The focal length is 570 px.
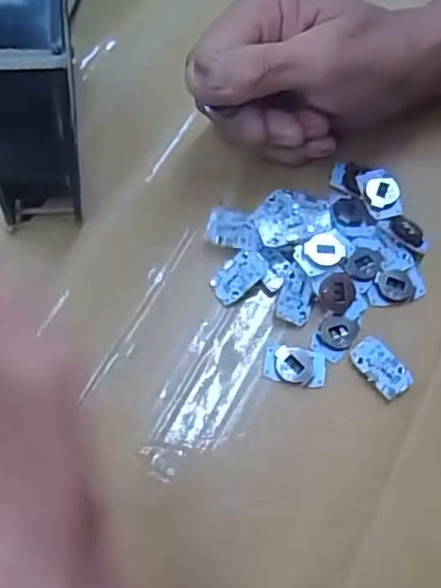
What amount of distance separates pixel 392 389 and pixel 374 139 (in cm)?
14.6

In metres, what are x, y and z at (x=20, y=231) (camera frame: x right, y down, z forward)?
(-0.107, -0.033, 0.301)

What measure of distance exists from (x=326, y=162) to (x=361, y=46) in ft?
0.24

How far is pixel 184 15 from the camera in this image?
387mm

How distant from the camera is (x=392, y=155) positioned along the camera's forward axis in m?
0.33

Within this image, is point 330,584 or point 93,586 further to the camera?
point 330,584

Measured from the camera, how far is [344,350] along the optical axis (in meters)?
0.28

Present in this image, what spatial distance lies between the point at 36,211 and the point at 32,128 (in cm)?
6.6

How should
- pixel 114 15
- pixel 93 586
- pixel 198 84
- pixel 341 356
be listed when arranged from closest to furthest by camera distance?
1. pixel 93 586
2. pixel 198 84
3. pixel 341 356
4. pixel 114 15

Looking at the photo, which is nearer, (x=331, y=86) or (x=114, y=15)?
(x=331, y=86)

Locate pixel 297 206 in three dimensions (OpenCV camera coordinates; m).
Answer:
(0.041, -0.047, 0.308)

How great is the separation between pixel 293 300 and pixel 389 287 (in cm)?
5.1

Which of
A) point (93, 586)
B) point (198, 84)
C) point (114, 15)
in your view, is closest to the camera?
point (93, 586)

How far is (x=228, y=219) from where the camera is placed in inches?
11.73

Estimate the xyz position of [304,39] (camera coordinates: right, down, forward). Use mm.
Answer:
(37, -113, 258)

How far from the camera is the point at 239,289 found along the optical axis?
28.9 cm

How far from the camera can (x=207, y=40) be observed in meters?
0.26

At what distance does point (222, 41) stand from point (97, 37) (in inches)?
5.23

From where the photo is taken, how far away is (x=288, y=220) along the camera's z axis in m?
0.30

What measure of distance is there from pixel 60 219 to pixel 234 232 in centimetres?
9.4

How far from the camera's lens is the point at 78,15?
362mm

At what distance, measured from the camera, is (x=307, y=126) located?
29.1 centimetres

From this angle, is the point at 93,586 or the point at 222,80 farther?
the point at 222,80
